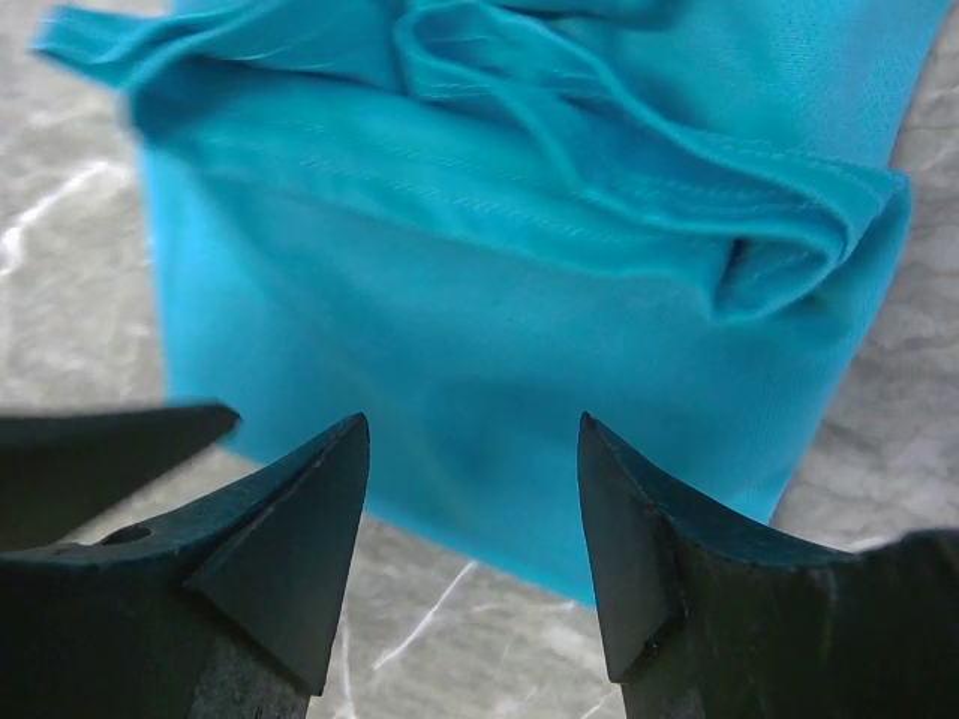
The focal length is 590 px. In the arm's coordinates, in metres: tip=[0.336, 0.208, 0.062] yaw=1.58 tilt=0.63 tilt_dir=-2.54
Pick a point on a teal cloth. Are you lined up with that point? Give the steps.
Teal cloth: at (471, 223)
Where the gripper would land, going straight down: (512, 386)
Offset right in the image ≈ -0.006 m
Offset up in the image ≈ 0.049 m
Image right, in the arm's axes = (cos(yaw), sin(yaw)) = (cos(1.58), sin(1.58)) = (-0.009, 1.000)
Image up, in the arm's axes = (-sin(yaw), cos(yaw)) = (-1.000, -0.009)
Move = offset right × image right + offset up × image up = -0.006 × (-0.009, 1.000) + 0.049 × (-1.000, -0.009) = (-0.049, -0.006) m
New position = tip + move = (0.336, 0.208) + (-0.049, -0.006) = (0.287, 0.202) m
Length of the move = √((-0.049)² + (-0.006)²) = 0.049 m
Lined up (within 0.02 m)? 0.049 ≥ 0.02, so no
